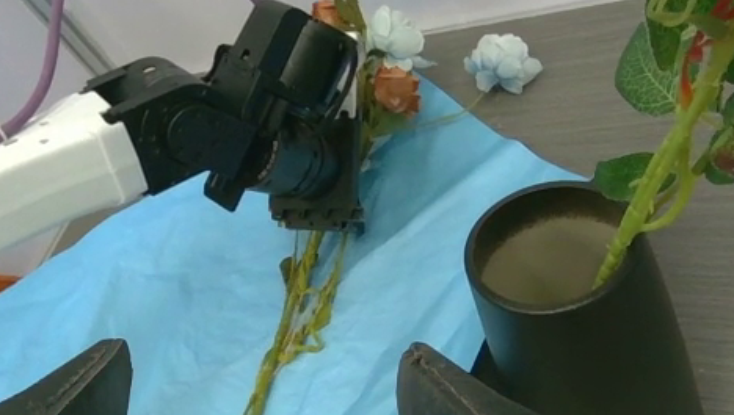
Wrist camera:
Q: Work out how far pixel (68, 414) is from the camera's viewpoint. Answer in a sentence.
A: The distance between the camera and pixel (68, 414) comes out to 9.8 centimeters.
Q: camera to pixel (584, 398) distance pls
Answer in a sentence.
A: Pixel (584, 398) appears at a camera distance of 31.5 centimeters.
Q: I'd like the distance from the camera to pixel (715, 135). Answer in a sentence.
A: Measured from the camera, pixel (715, 135) is 22.7 centimeters away.
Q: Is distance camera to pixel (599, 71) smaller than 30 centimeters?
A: no
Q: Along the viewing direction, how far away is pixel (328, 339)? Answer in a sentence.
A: In camera coordinates, pixel (328, 339) has a depth of 57.3 centimeters.
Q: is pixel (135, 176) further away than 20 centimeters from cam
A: yes
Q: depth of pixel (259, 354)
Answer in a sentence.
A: The camera sees pixel (259, 354) at a depth of 59.3 centimeters.
